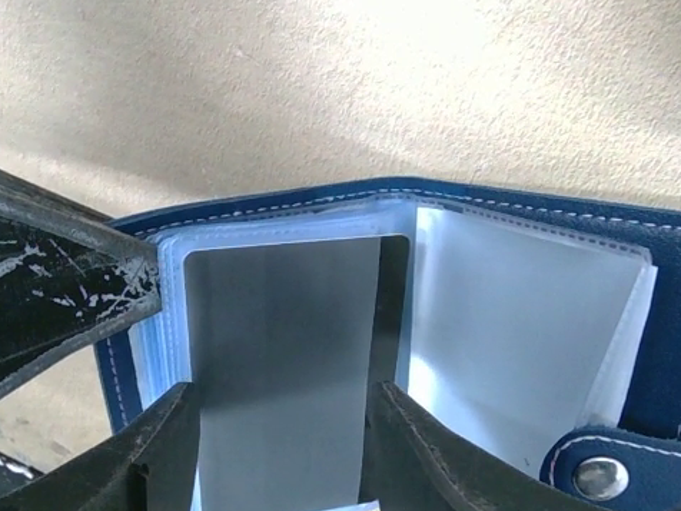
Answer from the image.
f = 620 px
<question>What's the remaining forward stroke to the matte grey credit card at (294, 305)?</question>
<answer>17 millimetres</answer>
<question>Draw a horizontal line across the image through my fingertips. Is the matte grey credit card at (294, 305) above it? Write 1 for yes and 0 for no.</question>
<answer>1</answer>
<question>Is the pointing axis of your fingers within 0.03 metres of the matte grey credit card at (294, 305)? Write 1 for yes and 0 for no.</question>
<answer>1</answer>
